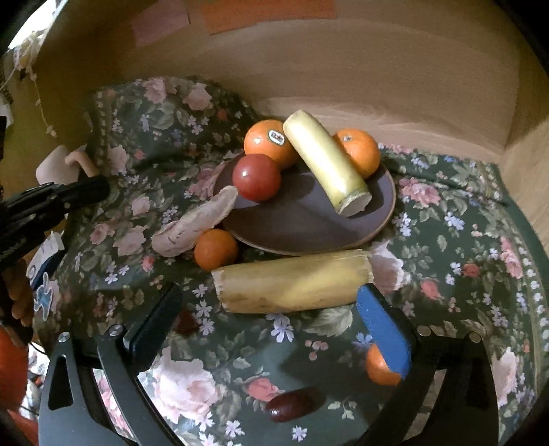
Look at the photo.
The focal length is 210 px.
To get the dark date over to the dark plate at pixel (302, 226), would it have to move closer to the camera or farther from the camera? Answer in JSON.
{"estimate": "farther"}
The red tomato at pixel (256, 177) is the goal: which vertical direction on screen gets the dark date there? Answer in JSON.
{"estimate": "up"}
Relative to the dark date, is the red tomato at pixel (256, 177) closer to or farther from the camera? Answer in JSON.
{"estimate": "farther"}
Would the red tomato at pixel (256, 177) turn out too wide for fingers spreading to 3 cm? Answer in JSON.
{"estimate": true}
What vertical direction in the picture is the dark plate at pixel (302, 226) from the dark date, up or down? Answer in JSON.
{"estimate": "up"}
